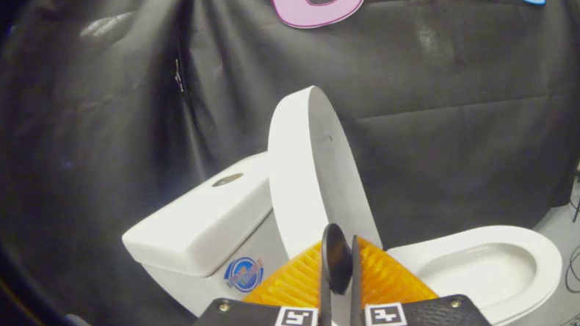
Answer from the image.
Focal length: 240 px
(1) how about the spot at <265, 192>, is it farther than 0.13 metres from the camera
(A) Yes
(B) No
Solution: (A)
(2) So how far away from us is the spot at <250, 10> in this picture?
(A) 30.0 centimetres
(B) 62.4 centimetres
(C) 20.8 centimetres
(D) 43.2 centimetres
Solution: (B)
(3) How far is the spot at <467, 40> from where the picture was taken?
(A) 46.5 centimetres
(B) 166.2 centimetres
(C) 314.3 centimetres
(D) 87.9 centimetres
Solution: (A)
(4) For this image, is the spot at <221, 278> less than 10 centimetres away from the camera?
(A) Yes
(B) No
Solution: (B)
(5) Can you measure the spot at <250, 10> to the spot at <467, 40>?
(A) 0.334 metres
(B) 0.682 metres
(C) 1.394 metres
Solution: (B)
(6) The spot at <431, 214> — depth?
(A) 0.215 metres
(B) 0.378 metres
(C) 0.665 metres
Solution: (C)
